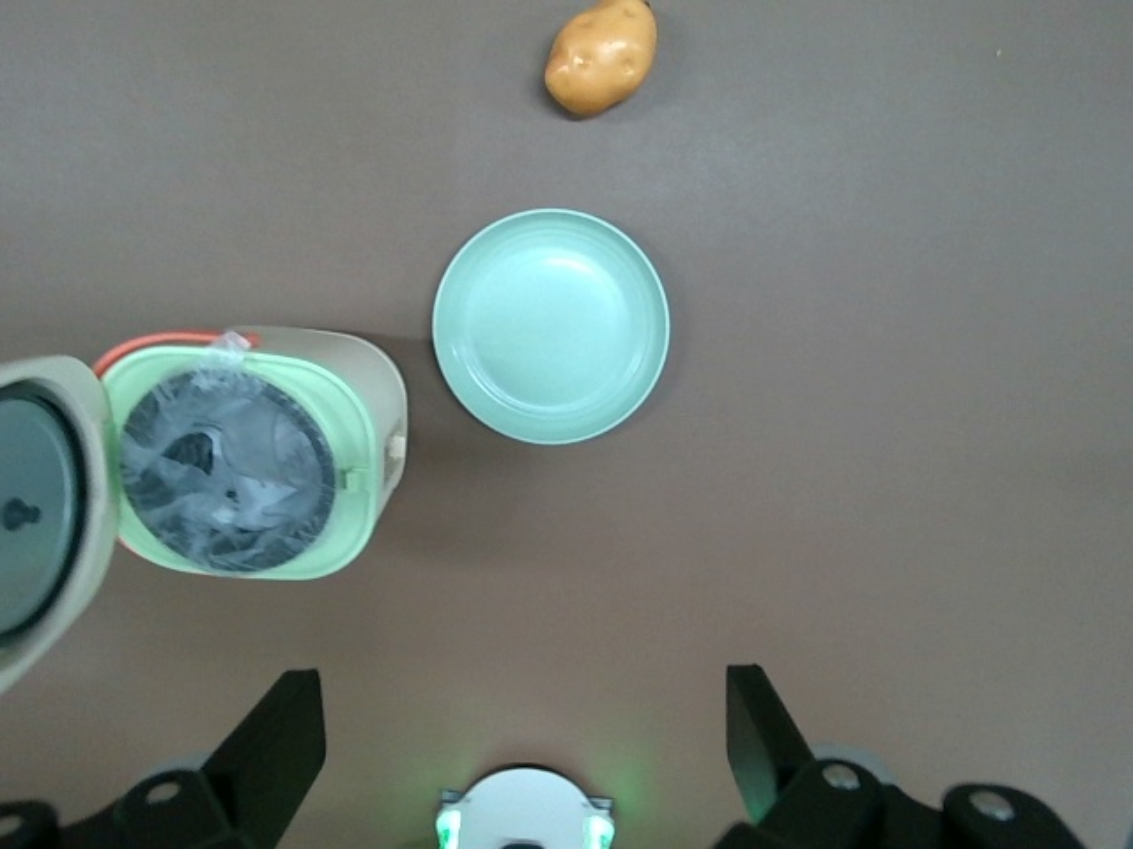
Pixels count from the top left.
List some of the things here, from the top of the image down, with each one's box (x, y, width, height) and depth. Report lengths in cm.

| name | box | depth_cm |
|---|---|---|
| potato | [545, 0, 112, 117] | 49.0 |
| turquoise plate | [434, 209, 235, 235] | 59.1 |
| trash can | [0, 327, 407, 365] | 43.1 |
| clear plastic bag | [119, 334, 216, 239] | 43.0 |

